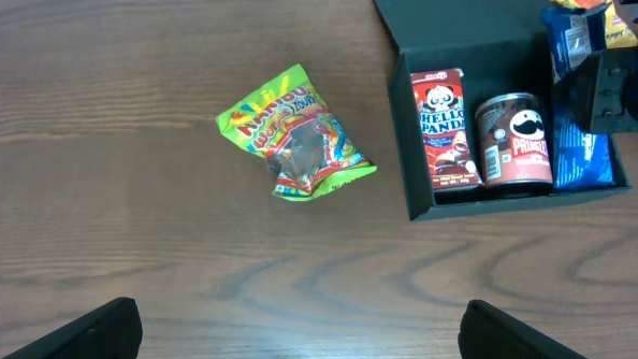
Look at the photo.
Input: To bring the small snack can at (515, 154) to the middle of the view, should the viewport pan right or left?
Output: Right
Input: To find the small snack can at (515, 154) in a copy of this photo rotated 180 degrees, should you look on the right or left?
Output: Left
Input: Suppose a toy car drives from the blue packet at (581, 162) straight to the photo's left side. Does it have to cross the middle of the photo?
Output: Yes
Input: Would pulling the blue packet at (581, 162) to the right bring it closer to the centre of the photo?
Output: No
